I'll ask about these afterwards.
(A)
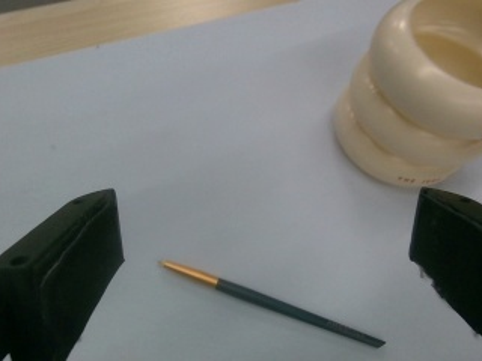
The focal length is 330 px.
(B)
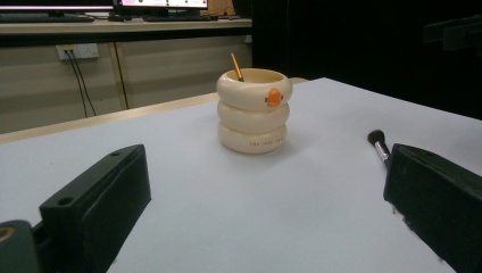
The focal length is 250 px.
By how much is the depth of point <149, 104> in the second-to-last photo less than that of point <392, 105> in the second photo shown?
26.4 centimeters
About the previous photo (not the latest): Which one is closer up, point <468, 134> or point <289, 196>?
point <468, 134>
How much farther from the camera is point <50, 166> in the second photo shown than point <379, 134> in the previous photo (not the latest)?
9.2 centimeters
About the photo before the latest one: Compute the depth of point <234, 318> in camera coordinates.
19.9 centimeters
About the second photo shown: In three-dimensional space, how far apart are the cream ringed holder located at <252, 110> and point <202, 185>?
10.9 centimeters
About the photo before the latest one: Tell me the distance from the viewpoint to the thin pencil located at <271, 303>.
20.2 centimeters
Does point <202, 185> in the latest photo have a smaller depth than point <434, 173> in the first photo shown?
no
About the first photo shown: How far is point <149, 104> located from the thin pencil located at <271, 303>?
17.5 centimeters
